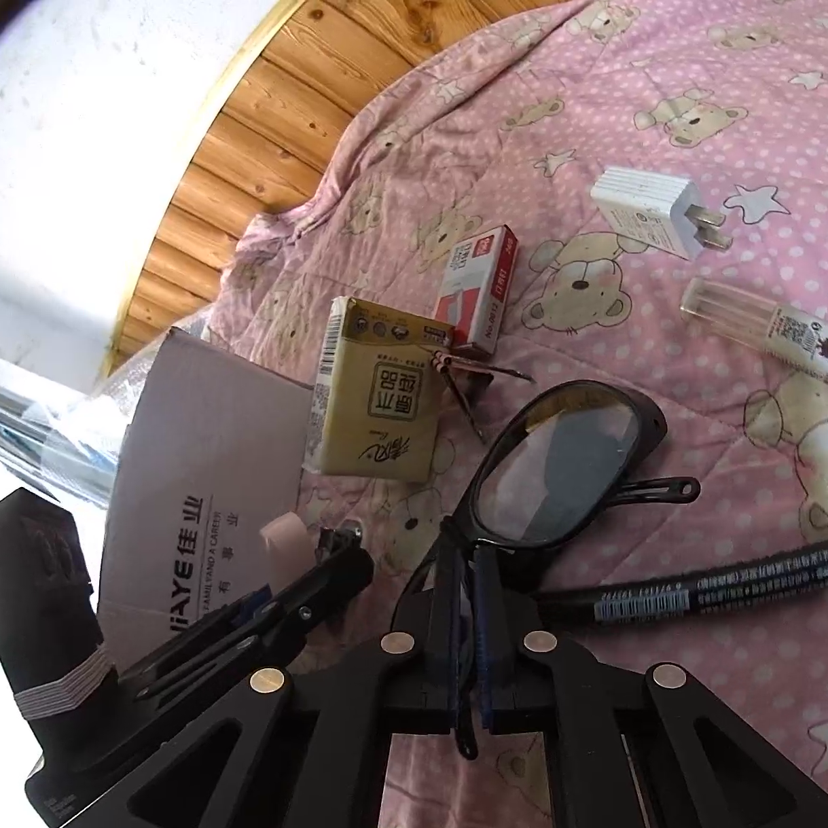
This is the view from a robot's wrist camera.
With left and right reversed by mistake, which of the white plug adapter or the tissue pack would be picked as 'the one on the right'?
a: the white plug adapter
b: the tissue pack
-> b
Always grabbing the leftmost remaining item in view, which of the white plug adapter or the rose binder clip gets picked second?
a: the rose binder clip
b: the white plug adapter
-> b
